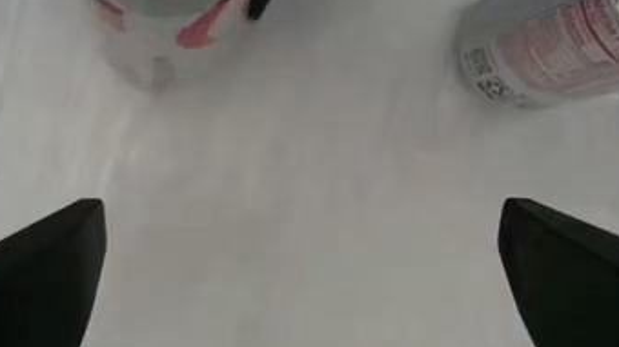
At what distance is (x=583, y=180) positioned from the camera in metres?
0.334

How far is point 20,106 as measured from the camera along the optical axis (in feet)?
0.853

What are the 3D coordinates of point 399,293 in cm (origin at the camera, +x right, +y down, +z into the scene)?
(4.3, 5.9, 30.5)

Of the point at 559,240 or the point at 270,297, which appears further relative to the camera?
the point at 270,297

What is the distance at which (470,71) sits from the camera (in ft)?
1.010

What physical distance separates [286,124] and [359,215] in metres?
0.058

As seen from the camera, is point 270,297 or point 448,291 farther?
point 448,291

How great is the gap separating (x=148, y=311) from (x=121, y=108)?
9.6cm

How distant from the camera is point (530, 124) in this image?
32.7 centimetres

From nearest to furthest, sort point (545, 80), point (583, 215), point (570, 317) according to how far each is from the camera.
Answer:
1. point (570, 317)
2. point (545, 80)
3. point (583, 215)

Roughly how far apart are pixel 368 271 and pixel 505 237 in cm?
19.5

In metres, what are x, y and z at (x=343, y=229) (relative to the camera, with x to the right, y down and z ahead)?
(0.015, 0.027, 0.299)

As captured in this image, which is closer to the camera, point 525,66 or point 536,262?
point 536,262

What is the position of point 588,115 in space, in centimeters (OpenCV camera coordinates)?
(15.0, -3.2, 33.6)

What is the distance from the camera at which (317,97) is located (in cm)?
29.7

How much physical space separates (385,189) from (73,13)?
0.176m

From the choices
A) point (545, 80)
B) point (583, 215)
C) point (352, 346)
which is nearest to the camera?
point (545, 80)

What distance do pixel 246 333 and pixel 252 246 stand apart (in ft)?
0.134

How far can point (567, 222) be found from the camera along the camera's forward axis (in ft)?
0.327

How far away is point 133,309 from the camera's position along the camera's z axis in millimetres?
272

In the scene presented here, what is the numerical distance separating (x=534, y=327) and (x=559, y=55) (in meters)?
0.177

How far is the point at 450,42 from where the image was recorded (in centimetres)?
31.7

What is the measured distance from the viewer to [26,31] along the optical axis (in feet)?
0.857
